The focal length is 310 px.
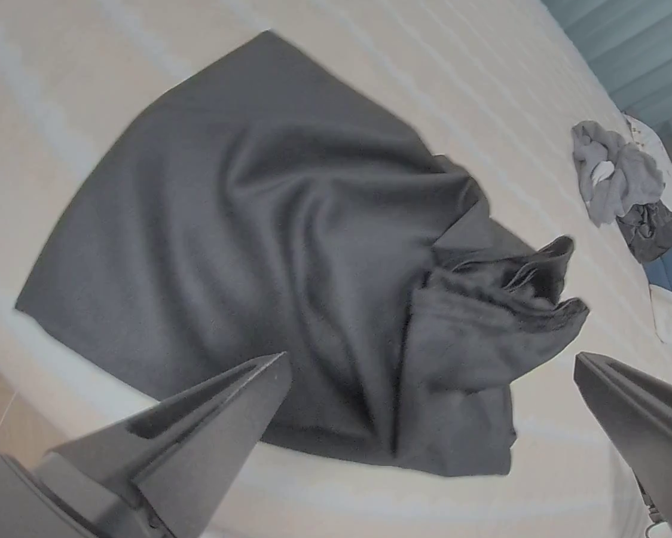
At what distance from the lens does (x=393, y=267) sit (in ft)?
0.591

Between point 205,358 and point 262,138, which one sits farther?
point 262,138

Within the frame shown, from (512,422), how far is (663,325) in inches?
22.72

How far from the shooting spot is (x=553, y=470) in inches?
8.95

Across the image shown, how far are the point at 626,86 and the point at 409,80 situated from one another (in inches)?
62.59

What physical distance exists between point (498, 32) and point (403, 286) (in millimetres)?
495

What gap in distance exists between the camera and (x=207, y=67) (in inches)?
6.36

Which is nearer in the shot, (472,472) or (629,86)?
(472,472)

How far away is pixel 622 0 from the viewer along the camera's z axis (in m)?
0.603

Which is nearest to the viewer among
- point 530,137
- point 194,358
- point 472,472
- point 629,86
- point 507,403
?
point 194,358

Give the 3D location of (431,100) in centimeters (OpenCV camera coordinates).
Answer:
(8.4, -15.7, 25.2)

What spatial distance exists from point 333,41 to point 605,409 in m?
0.283

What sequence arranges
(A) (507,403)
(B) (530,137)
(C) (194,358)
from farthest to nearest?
(B) (530,137) → (A) (507,403) → (C) (194,358)

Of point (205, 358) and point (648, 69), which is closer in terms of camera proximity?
point (205, 358)

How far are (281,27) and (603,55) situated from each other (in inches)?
63.14

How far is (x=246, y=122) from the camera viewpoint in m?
0.162

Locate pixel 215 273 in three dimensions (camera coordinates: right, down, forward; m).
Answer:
(-0.054, 0.003, 0.142)

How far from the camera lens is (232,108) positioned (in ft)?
0.528

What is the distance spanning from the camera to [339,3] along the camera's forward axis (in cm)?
22.6

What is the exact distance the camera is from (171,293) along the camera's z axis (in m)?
0.134

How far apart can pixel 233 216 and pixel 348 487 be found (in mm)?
152

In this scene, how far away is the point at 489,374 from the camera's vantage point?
157mm

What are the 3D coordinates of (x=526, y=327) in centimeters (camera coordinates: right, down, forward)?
(10.5, 3.7, 15.6)
